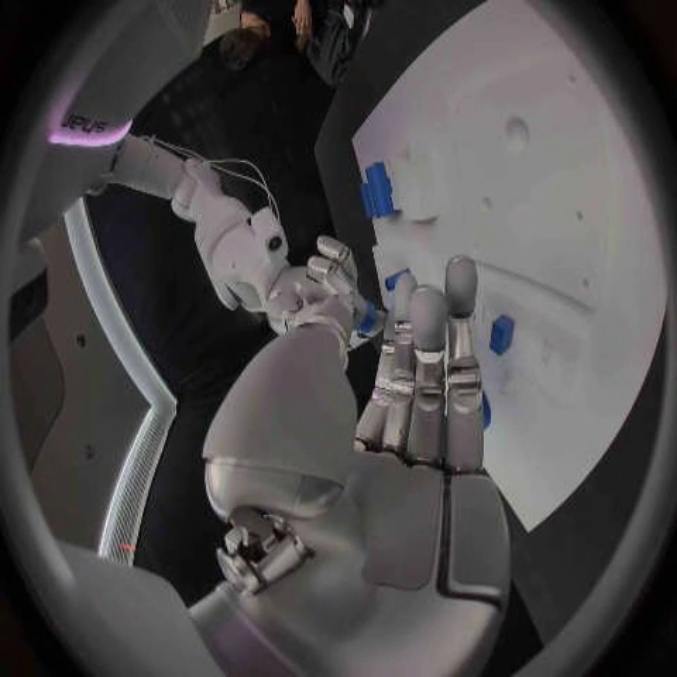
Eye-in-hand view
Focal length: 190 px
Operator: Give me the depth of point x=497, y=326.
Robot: 11.8 centimeters
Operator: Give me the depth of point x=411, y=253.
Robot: 24.8 centimeters
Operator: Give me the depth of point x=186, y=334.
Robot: 138.1 centimeters
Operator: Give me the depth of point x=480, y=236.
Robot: 12.5 centimeters
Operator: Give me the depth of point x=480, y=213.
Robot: 11.6 centimeters
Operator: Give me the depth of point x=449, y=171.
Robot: 12.8 centimeters
